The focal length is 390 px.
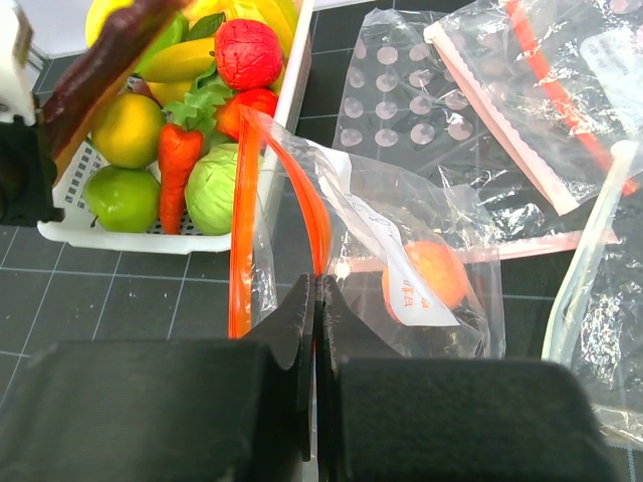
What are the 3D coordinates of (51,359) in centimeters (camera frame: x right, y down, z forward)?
(-2.3, 1.0, 3.4)

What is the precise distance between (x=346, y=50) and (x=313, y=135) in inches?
5.30

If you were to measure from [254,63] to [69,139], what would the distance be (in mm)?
181

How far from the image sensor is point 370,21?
1.511 ft

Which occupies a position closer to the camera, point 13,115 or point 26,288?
point 13,115

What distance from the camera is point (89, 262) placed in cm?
50.4

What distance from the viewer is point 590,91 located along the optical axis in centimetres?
36.2

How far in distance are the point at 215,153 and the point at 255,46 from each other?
0.106 metres

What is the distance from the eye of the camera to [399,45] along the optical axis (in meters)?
0.481

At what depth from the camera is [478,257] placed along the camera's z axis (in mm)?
348

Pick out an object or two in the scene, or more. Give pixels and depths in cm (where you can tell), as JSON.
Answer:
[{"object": "white label", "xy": [380, 246]}, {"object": "counter", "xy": [151, 291], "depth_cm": 45.9}, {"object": "zip-top bag", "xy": [457, 216], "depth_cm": 36.3}]

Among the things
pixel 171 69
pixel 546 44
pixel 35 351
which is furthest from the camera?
pixel 171 69

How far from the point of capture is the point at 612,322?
312mm

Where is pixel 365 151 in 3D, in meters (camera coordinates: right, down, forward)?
(0.047, -0.100, 0.439)

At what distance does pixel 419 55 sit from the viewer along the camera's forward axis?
18.49 inches

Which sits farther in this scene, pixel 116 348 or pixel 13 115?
pixel 13 115

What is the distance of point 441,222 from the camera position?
1.175 ft

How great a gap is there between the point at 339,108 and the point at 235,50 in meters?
0.154
